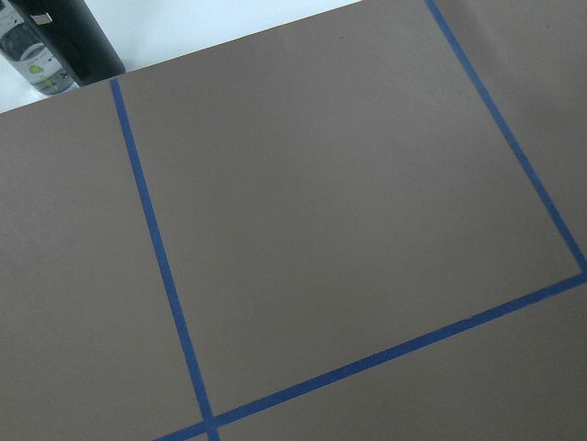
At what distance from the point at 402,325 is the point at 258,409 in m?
0.16

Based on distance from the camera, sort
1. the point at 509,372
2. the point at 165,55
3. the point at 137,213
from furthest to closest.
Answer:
the point at 165,55
the point at 137,213
the point at 509,372

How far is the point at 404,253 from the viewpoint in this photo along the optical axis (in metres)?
0.44

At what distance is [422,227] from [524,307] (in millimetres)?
126

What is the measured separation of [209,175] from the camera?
18.42 inches

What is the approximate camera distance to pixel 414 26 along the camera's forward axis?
0.53 metres

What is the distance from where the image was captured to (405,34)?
524 millimetres

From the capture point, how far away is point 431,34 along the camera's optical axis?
20.62 inches

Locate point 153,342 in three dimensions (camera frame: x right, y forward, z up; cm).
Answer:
(-13.7, 41.5, -11.6)

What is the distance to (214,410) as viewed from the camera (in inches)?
15.63

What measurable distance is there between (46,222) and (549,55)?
61.1cm

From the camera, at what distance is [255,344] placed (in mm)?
415

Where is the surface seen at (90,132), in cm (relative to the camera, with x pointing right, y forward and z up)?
(-23.1, 48.3, 10.2)

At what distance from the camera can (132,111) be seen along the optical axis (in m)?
0.49

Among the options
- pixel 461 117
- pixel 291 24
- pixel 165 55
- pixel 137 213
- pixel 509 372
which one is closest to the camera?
pixel 509 372

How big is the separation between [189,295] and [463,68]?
40.8cm

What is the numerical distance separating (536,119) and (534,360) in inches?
10.50

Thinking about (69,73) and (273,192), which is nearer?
(273,192)

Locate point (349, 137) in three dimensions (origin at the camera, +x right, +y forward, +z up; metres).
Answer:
(0.063, 0.481, 0.097)

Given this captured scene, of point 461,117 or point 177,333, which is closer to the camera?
point 177,333

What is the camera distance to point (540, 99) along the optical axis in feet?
1.63

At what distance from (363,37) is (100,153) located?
0.34m
